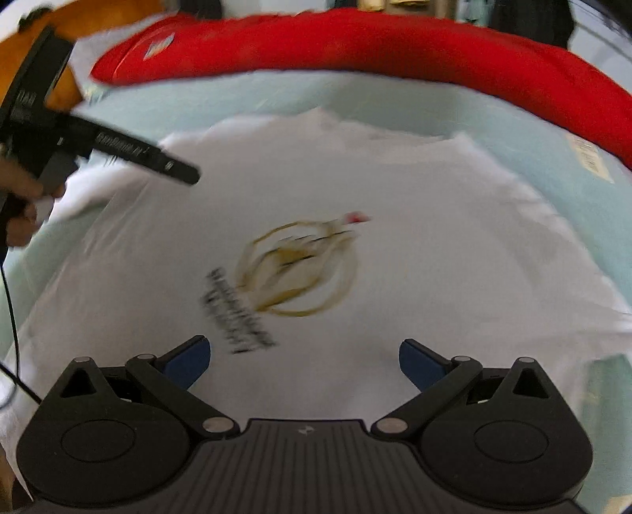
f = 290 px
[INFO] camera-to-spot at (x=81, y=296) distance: 206 millimetres
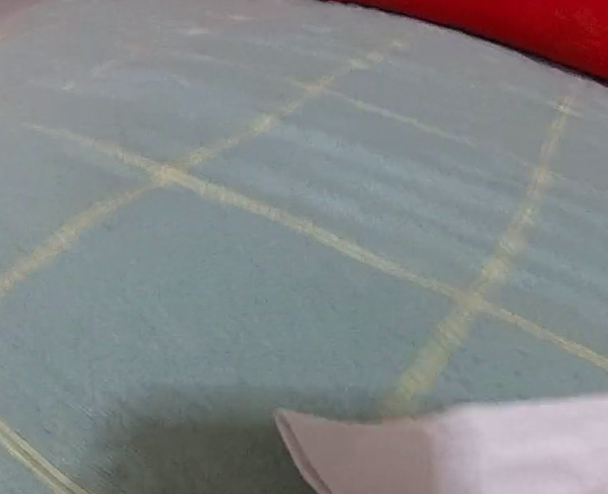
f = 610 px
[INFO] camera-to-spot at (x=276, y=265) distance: 234 millimetres
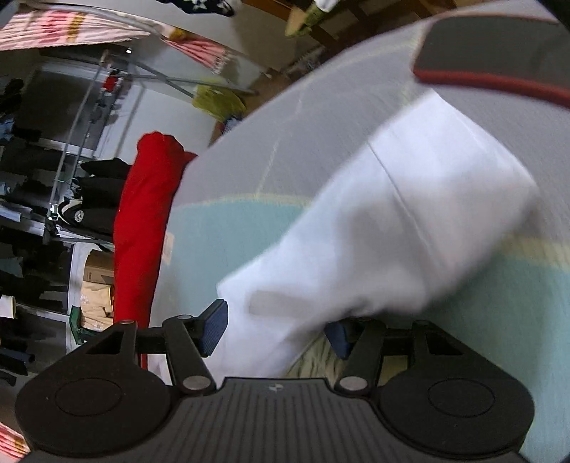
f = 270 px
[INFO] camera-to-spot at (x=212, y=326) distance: 107 millimetres
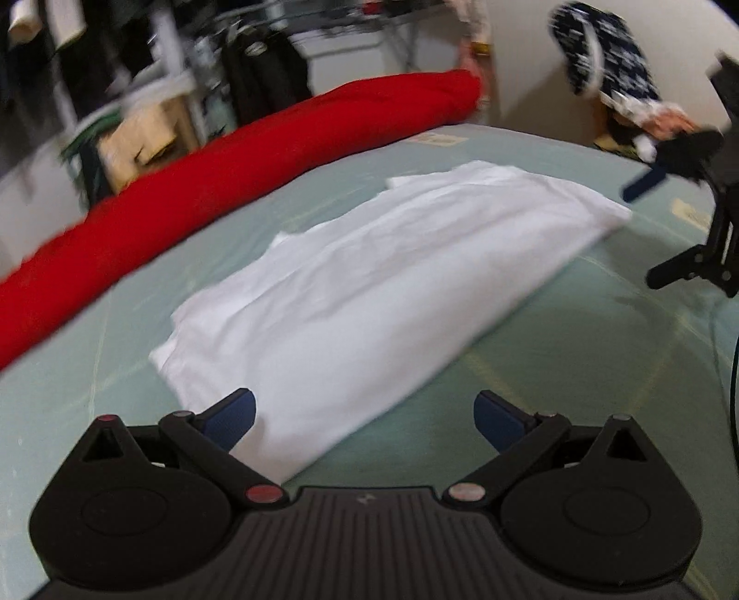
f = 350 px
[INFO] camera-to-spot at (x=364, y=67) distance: 2234 millimetres
